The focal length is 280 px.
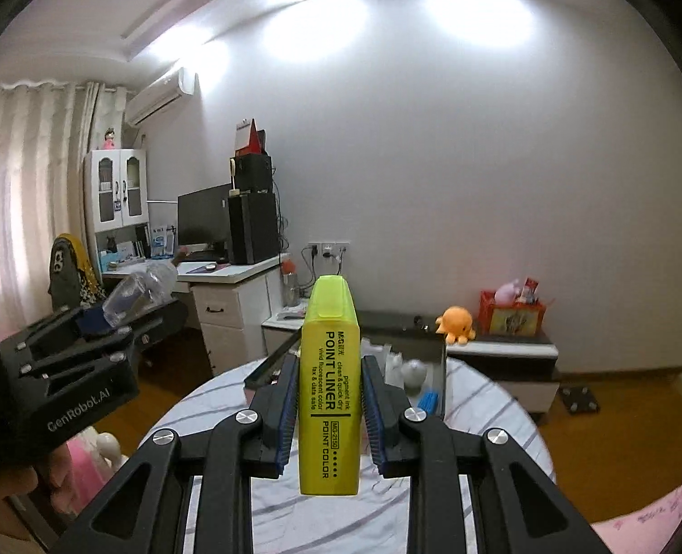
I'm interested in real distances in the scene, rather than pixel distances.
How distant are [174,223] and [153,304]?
2217mm

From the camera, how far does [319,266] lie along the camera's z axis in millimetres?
1589

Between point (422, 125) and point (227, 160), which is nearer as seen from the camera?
point (422, 125)

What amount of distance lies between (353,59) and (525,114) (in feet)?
3.207

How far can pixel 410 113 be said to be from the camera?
1234 millimetres

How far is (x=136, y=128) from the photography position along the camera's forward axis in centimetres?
186.4

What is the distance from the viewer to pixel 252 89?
57.25 inches

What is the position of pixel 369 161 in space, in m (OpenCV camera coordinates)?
(0.153, -0.603, 1.368)

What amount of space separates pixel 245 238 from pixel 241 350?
0.554 metres

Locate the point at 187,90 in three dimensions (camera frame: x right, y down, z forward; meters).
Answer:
(-1.138, -1.455, 1.537)

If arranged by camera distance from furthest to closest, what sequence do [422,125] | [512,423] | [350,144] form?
[350,144] > [422,125] > [512,423]

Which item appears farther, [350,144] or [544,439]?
[350,144]

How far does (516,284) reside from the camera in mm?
1160

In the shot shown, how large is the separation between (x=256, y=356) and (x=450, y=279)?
1.074m

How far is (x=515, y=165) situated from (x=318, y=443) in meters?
1.516

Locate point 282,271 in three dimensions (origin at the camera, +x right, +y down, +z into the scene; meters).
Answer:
(-0.321, -0.031, 1.526)

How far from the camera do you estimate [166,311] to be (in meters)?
0.133

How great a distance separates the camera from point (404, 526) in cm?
18.3

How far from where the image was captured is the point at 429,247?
1.384m

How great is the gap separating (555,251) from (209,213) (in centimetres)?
201.3

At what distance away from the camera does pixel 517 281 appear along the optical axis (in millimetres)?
1172

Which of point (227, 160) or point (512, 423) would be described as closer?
point (512, 423)

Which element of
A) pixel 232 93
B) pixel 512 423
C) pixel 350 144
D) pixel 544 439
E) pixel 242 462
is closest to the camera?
pixel 242 462
